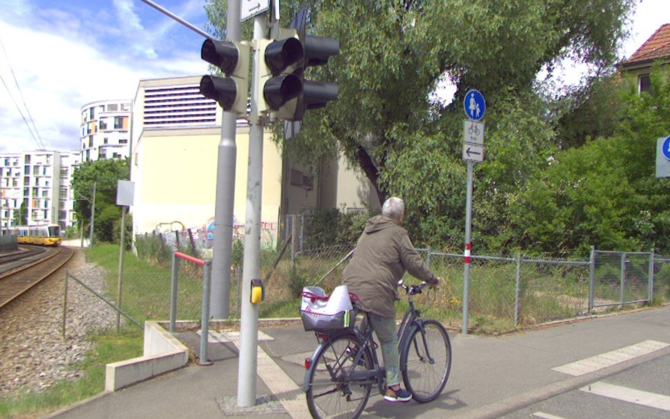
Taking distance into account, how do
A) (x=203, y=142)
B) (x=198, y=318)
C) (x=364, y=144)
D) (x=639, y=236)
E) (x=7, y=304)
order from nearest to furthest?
1. (x=198, y=318)
2. (x=7, y=304)
3. (x=639, y=236)
4. (x=364, y=144)
5. (x=203, y=142)

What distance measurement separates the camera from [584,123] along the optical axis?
84.9 ft

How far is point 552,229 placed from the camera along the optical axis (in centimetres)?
1739

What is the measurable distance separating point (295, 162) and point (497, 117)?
13.7 metres

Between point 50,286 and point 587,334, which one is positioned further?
point 50,286

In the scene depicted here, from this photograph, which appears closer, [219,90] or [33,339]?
[219,90]

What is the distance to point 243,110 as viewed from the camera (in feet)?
15.7

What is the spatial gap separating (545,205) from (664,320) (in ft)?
22.5

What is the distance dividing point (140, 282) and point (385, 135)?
12.1m

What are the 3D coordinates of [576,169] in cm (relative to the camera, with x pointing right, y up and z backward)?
(700, 110, -1787)

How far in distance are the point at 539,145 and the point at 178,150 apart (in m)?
19.0

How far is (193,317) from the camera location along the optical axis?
8.00m

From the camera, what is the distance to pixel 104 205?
64513 millimetres

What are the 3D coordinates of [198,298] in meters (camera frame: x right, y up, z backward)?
(-3.02, -1.90, -12.56)

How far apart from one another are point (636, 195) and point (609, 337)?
7.89 meters

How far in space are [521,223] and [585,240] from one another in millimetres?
2221

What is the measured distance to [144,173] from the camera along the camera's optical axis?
3249cm

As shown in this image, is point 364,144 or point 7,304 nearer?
point 7,304

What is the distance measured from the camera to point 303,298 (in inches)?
167

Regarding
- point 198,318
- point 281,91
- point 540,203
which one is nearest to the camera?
point 281,91

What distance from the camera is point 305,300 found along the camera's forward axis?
168 inches

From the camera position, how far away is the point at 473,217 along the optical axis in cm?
1960

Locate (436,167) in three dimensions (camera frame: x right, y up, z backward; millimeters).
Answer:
(3301, 1324, -19649)
